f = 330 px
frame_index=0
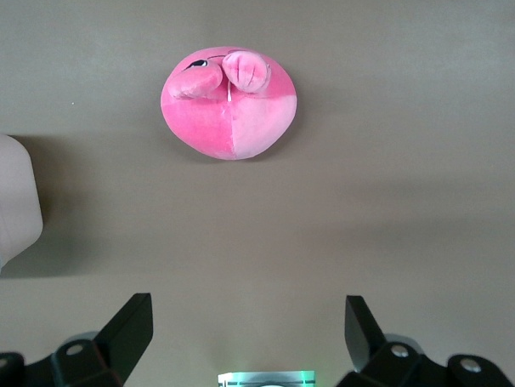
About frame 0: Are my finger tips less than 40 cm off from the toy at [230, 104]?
yes

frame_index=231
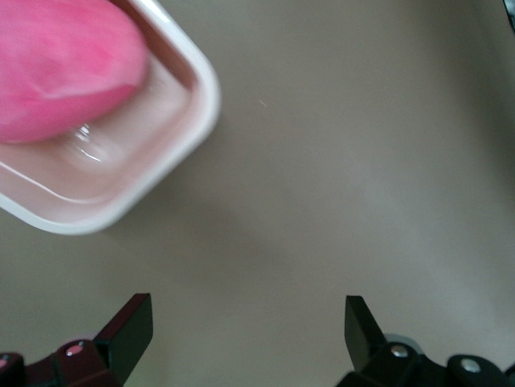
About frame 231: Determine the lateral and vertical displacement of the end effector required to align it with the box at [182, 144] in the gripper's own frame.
8.4 cm to the left and 8.0 cm up should do it.

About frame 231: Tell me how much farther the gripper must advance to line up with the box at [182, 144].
The box at [182, 144] is 19.3 cm ahead.

